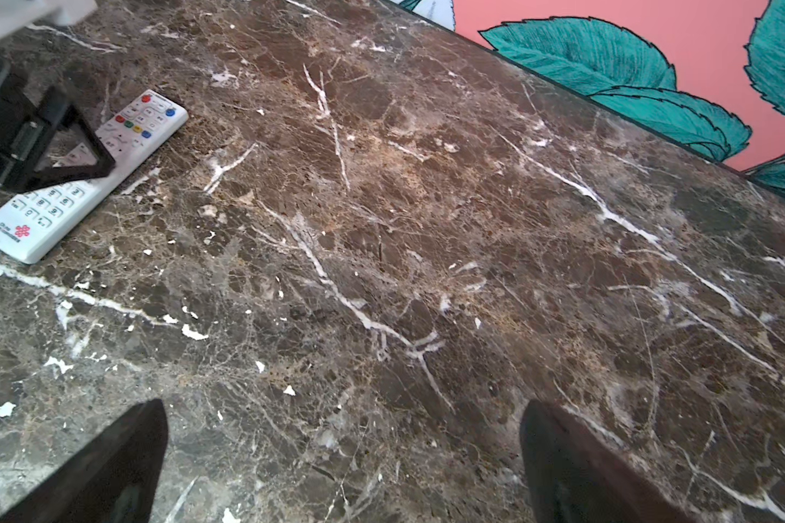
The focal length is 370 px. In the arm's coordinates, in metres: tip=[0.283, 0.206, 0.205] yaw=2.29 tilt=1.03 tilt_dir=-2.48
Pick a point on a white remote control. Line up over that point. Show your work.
White remote control: at (31, 222)
Going straight down, the gripper lands at: (309, 446)
Error right in the picture: about -0.226 m
Error up in the picture: about 0.142 m
Picture right, in the arm's axes = (cos(yaw), sin(yaw)) = (cos(2.29), sin(2.29)) = (-0.659, 0.752)
Picture up, in the arm's axes = (-sin(yaw), cos(yaw)) = (-0.752, -0.659)
Move = error right * picture right + error up * picture up = -0.226 * (-0.659, 0.752) + 0.142 * (-0.752, -0.659) = (0.042, -0.264) m
Target = tip + move = (0.283, 0.206) + (0.042, -0.264) = (0.325, -0.058) m
Distance to move = sqrt(0.042^2 + (-0.264)^2) = 0.267 m
Already lined up (within 0.02 m)? 0.267 >= 0.02, so no
